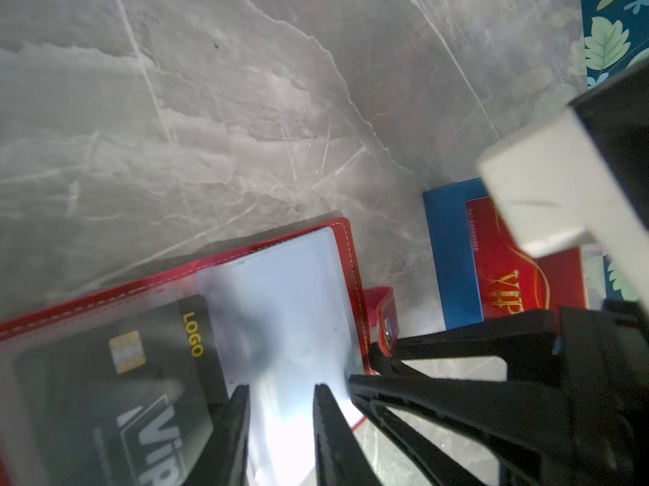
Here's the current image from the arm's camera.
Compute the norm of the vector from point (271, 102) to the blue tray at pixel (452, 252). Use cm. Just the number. 14.7
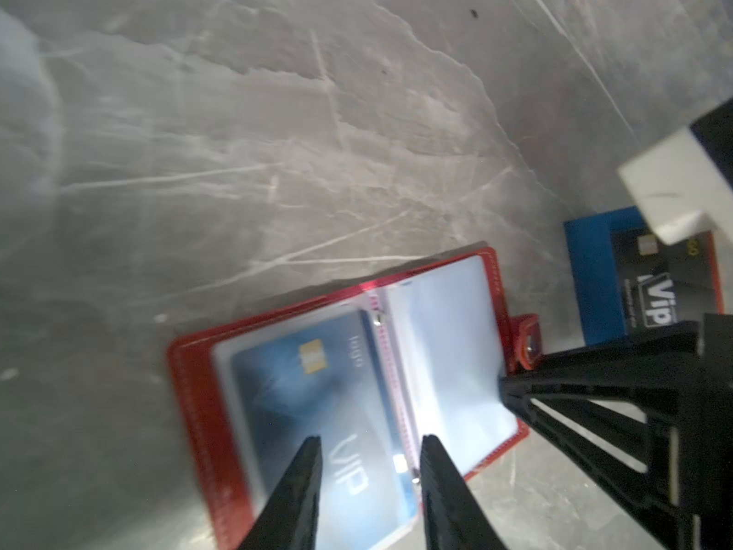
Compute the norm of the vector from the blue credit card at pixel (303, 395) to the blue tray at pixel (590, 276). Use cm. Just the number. 19.5
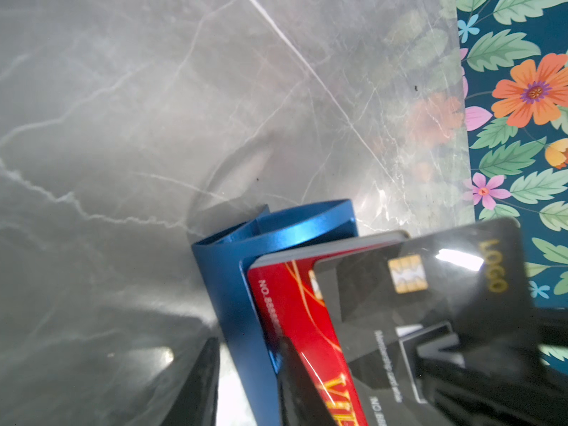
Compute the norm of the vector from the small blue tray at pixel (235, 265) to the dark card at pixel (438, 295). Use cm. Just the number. 6.0
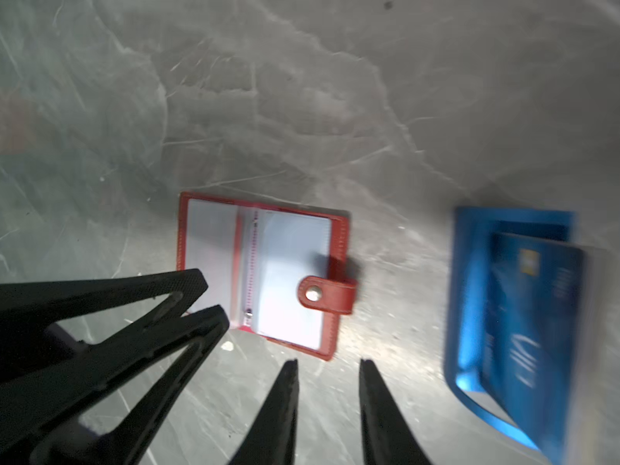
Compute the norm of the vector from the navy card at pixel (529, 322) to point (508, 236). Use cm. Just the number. 4.0
